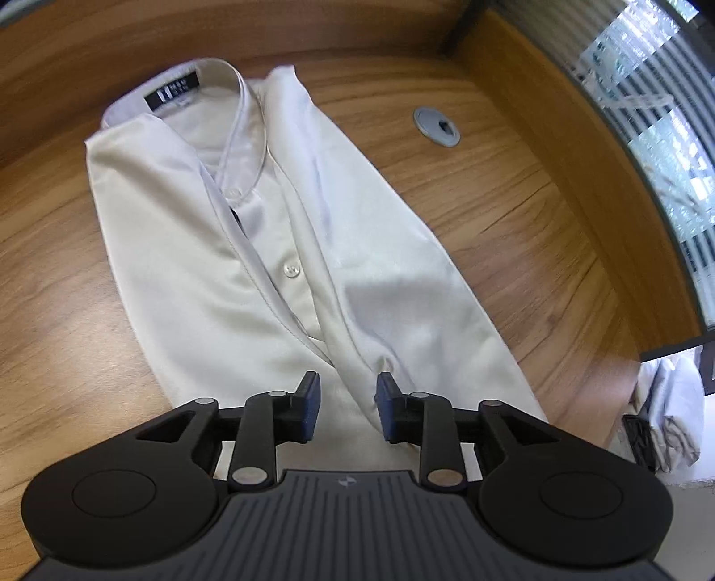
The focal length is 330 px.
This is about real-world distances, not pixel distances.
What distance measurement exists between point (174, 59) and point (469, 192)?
0.326 metres

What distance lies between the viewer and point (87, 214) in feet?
0.595

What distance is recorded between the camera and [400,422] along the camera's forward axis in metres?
0.095

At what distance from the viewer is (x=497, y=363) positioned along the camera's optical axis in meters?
0.237

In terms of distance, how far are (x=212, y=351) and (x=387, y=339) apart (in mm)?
102

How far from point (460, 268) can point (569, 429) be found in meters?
0.202

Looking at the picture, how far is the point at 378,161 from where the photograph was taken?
0.282m

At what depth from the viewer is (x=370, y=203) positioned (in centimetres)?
23.7

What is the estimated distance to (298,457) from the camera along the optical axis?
15.8 centimetres

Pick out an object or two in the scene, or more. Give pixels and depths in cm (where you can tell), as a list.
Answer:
- grey cable grommet (437, 126)
- black neck label (172, 93): 21.4 cm
- striped glass partition (662, 148)

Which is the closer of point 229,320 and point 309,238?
point 229,320

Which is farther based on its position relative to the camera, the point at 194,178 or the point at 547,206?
the point at 547,206

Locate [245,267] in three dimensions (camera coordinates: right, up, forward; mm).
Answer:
(-61, 17, 189)

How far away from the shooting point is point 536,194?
14.31 inches

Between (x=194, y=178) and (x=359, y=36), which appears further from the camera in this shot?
(x=359, y=36)

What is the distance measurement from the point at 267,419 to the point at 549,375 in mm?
288

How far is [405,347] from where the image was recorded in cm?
20.0

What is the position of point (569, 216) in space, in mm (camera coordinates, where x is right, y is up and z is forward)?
(303, 112, 382)
